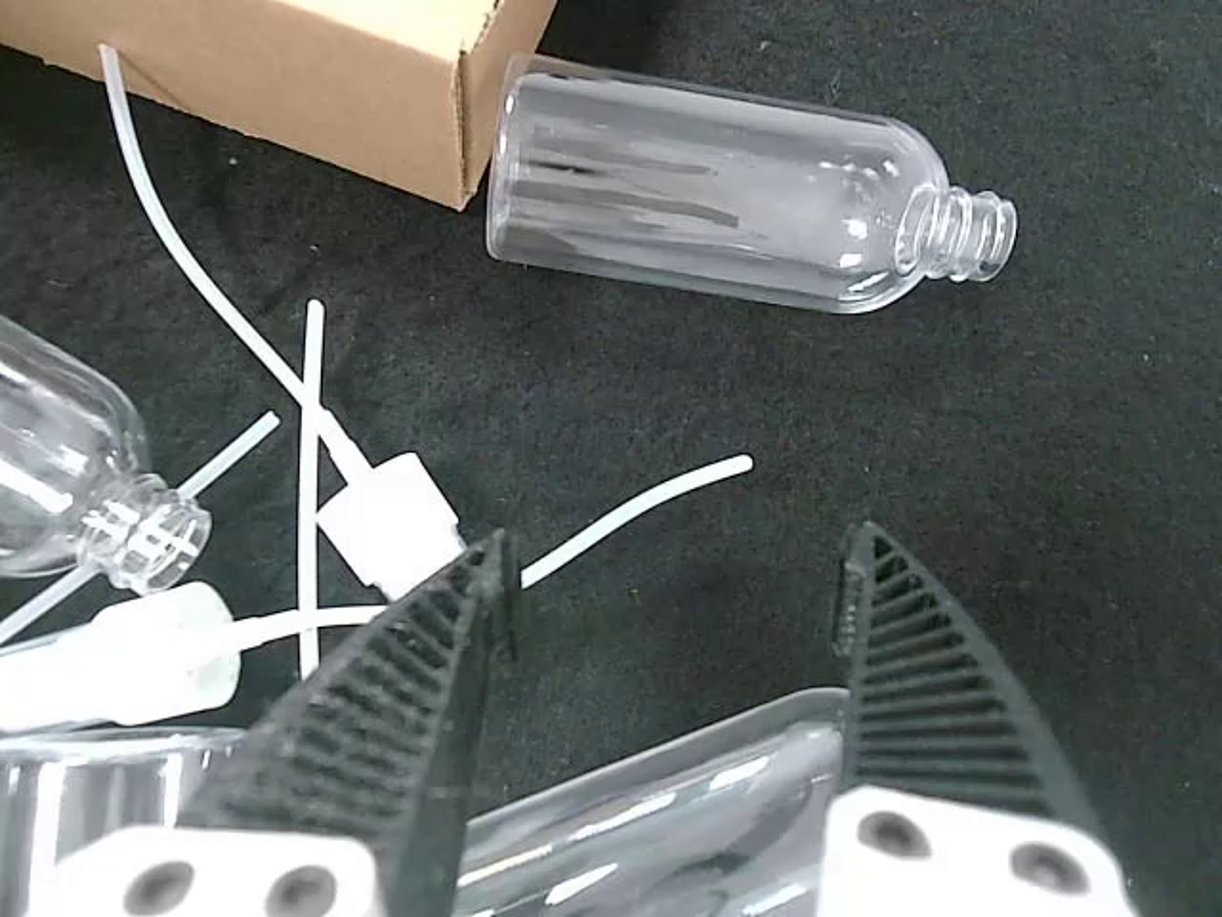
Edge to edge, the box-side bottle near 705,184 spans 4 centimetres.
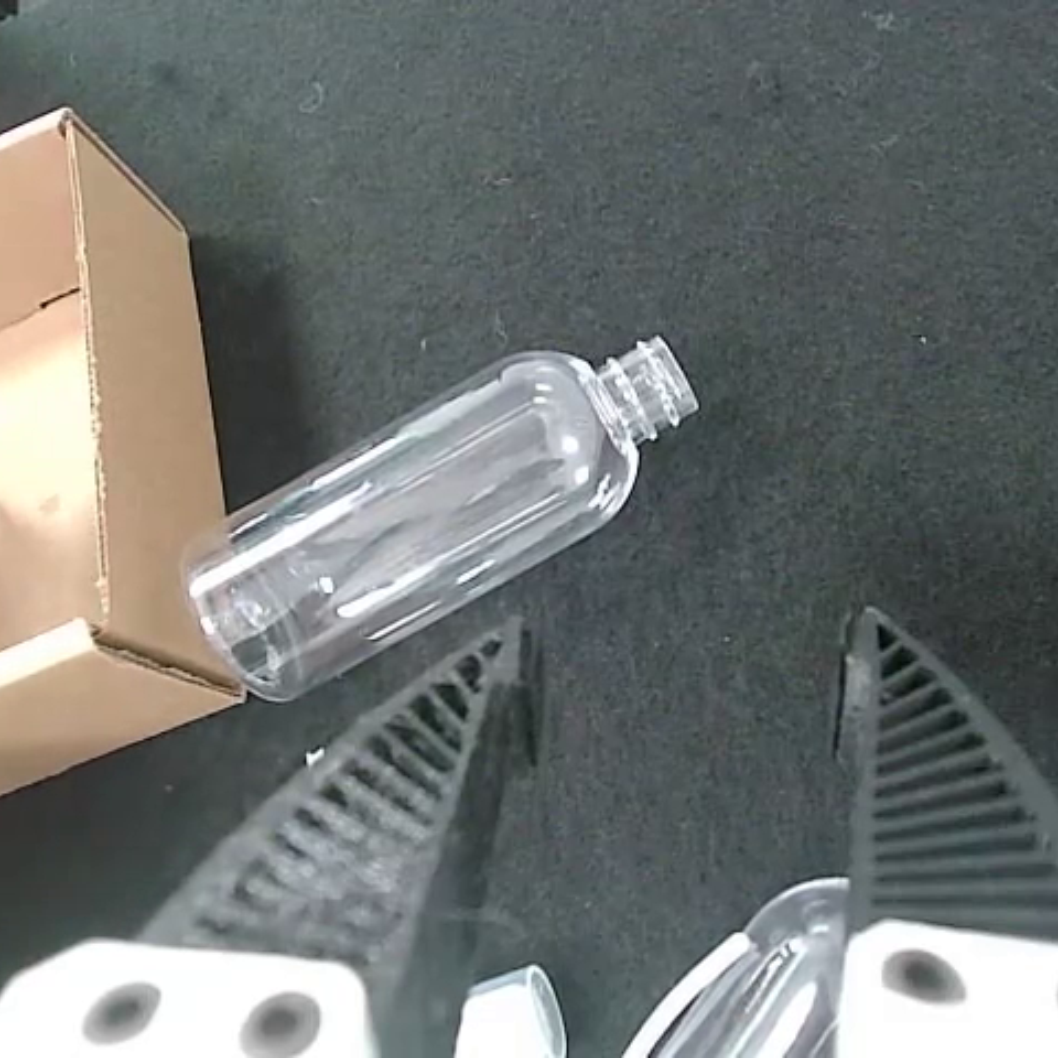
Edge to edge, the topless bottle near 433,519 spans 4 centimetres.
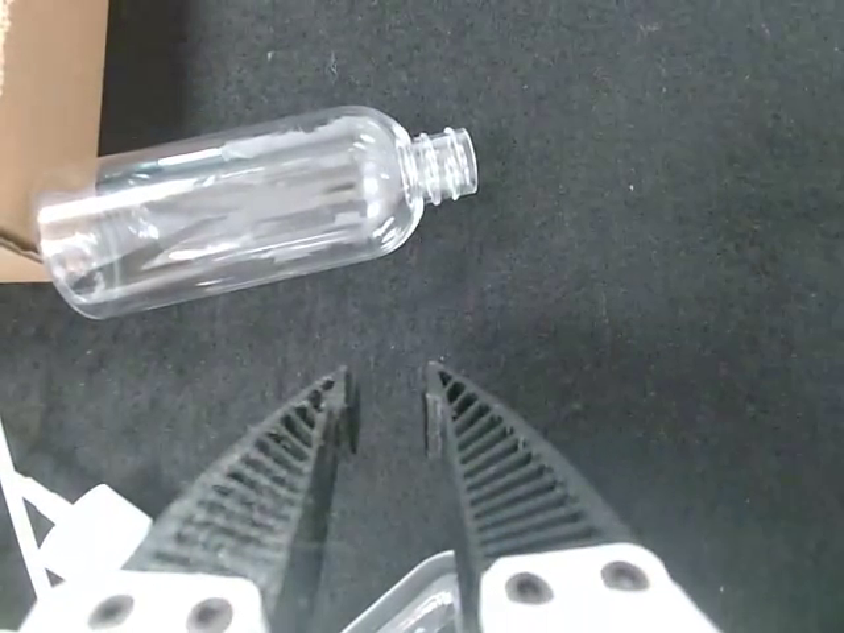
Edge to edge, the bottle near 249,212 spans 4 centimetres.
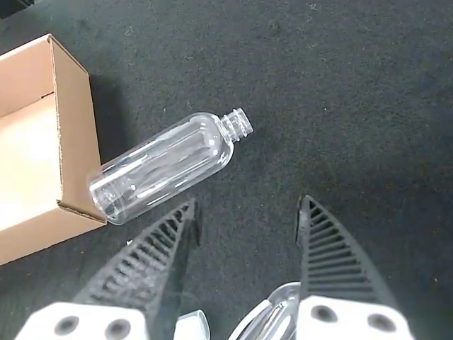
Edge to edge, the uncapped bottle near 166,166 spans 4 centimetres.
